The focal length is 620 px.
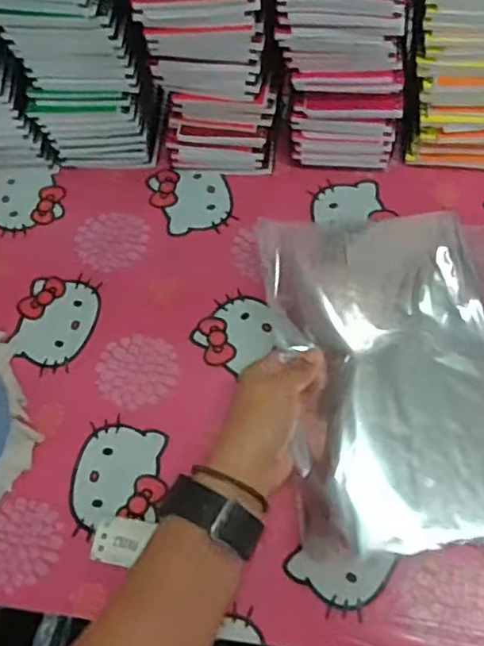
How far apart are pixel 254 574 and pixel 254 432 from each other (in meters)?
0.114

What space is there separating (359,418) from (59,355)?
261 mm

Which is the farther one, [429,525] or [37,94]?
[37,94]

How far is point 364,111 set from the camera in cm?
51.2

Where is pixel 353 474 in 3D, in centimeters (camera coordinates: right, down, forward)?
(8.0, 10.7, 44.6)

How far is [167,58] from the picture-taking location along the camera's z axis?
1.613 ft

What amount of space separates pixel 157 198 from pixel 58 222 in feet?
0.318

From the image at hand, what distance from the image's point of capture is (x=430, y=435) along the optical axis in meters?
0.450

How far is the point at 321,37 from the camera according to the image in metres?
0.446

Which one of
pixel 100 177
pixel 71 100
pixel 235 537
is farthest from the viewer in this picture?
pixel 100 177

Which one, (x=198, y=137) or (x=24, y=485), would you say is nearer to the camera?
(x=24, y=485)

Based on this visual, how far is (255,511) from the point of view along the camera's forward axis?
1.341 ft

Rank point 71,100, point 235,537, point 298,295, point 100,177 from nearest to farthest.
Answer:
point 235,537
point 298,295
point 71,100
point 100,177

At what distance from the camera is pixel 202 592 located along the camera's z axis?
376 mm

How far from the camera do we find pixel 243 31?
444 millimetres

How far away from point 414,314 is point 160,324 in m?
0.216

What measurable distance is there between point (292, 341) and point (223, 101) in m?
0.217

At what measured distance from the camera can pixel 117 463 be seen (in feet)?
1.666

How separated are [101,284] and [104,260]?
0.024 meters

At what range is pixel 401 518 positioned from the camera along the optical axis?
17.02 inches

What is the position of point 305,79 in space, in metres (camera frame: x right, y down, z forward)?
(0.051, -0.197, 0.486)

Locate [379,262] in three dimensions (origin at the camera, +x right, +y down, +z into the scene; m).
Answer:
(0.117, -0.052, 0.516)

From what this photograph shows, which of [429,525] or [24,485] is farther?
[24,485]
